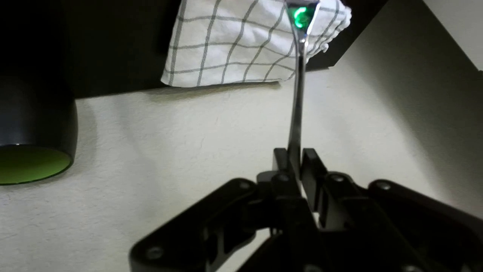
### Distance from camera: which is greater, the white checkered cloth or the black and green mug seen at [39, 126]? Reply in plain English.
The white checkered cloth is more distant.

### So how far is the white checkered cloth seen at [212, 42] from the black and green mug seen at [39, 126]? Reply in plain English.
Close to 20cm.

